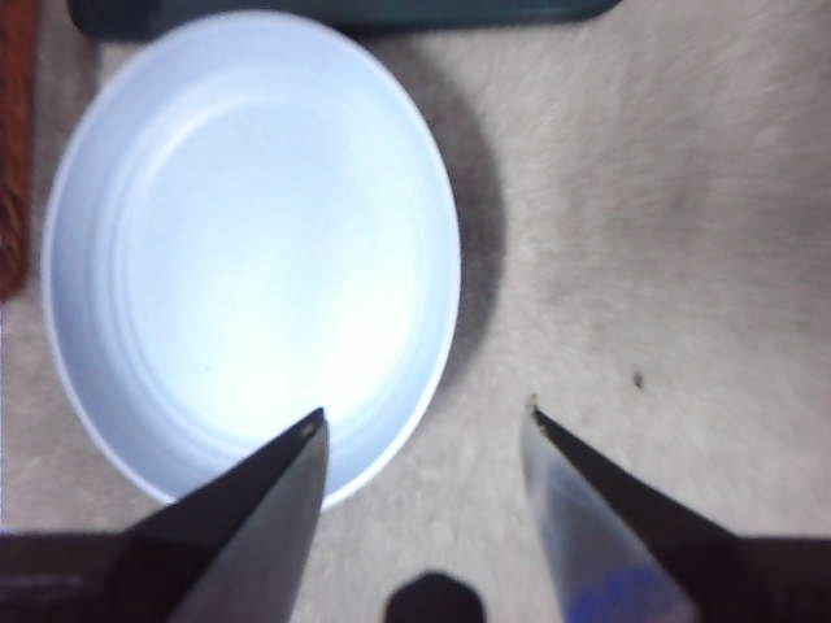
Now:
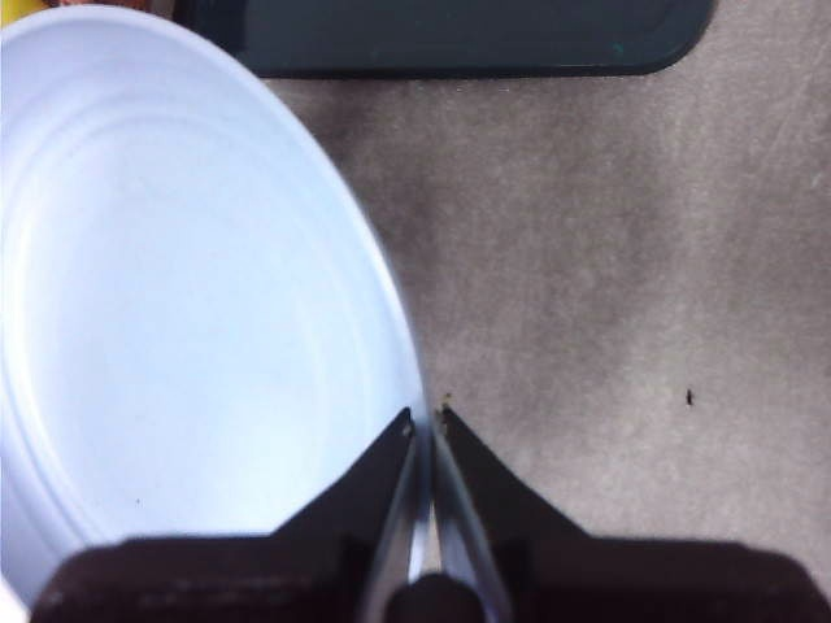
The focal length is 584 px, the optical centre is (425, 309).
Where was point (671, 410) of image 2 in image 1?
[620, 394]
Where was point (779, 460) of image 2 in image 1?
[735, 445]
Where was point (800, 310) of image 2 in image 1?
[754, 281]
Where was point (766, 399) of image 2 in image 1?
[720, 379]
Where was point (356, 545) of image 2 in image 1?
on the gripper
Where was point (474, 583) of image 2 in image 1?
on the gripper
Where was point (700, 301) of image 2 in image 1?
[647, 275]
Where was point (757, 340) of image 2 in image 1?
[709, 315]
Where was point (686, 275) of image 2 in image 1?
[631, 247]
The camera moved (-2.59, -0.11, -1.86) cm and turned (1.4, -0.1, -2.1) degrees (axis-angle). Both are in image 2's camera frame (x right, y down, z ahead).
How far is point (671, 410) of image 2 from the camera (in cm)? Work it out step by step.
Match in image 1: (620, 394)
Lens distortion: small
Without the rotation = (620, 394) rotated by (-1.4, 0.1, 2.1) degrees = (618, 416)
Disparity in x = 618 - 671 = -53 px
Pixels from centre = 618 - 425 = 193 px
Depth = (focal length * move right - pixels from centre * move ahead) / disparity = (584 * (-2.59) - 193 * (-1.86)) / (-53) = (-1512.56 - (-358.98)) / (-53) = -1153.58 / (-53) = 21.8 cm
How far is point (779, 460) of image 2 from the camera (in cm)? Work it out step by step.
Match in image 1: (735, 445)
Lens distortion: small
Without the rotation = (735, 445) rotated by (-1.4, 0.1, 2.1) degrees = (733, 472)
Disparity in x = 733 - 779 = -46 px
Pixels from centre = 733 - 425 = 308 px
Depth = (focal length * move right - pixels from centre * move ahead) / disparity = (584 * (-2.59) - 308 * (-1.86)) / (-46) = (-1512.56 - (-572.88)) / (-46) = -939.68 / (-46) = 20.4 cm
